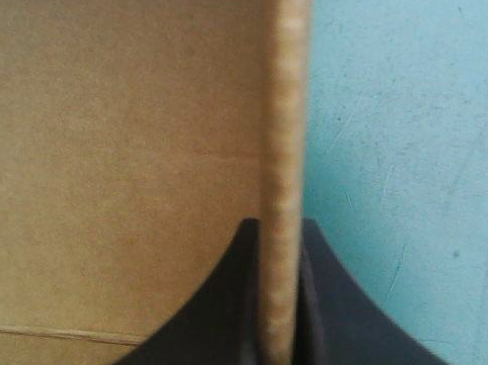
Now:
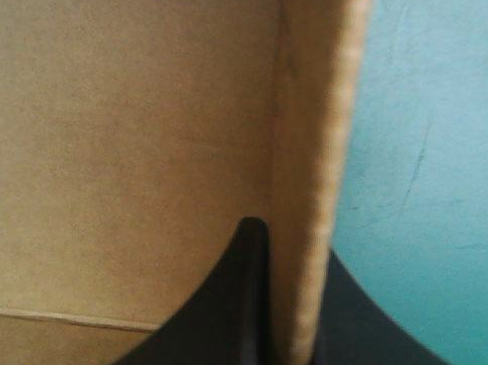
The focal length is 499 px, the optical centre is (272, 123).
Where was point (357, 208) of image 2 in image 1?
hidden
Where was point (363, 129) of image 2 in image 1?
[359, 242]
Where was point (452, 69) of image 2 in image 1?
[421, 208]
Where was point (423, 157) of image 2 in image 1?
[399, 266]
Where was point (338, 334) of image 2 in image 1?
on the gripper
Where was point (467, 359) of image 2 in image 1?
out of view
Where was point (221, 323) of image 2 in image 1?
on the gripper
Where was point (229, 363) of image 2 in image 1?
on the gripper
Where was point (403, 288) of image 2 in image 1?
out of view
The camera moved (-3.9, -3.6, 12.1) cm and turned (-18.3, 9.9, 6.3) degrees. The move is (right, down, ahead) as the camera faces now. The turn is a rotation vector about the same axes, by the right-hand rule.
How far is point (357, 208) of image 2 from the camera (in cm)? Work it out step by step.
Same point in image 1: hidden, so can't triangulate
Estimated depth ~ 22.1 cm
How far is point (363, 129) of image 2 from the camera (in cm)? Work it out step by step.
Same point in image 1: (359, 242)
Lens distortion: small
With the camera's turn undone = (359, 242) rotated by (18.3, -9.9, -6.3) degrees = (274, 75)
Disparity in x = 274 - 363 = -89 px
Pixels from centre = 274 - 272 = 2 px
Depth = (focal length * move right - pixels from centre * move ahead) / disparity = (499 * (-3.9) - 2 * 12.1) / (-89) = (-1946.1 - 24.2) / (-89) = -1970.3 / (-89) = 22.1 cm
